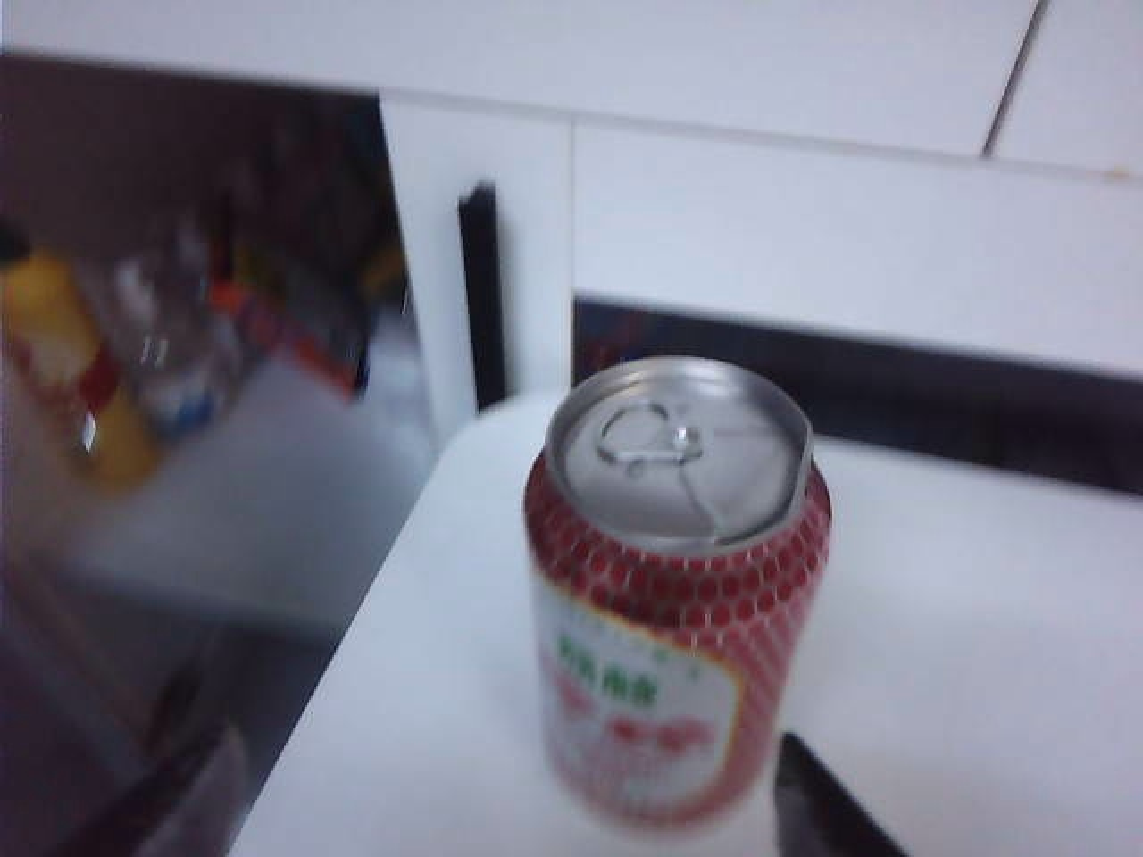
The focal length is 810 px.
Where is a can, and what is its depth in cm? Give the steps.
Position in the image: (675, 499)
Endpoints: (534, 602), (820, 577)
Span in pixels = sqrt((820 - 534)**2 + (602 - 577)**2) = 287 px
True span ~ 5.9 cm
Depth = focal length * true span / span in pixels = 810 * 5.9 / 287 = 16.7 cm
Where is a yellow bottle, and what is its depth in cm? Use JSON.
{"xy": [54, 343], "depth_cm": 61.3}
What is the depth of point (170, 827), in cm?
7.9
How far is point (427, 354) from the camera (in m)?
0.37
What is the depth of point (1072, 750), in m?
0.24
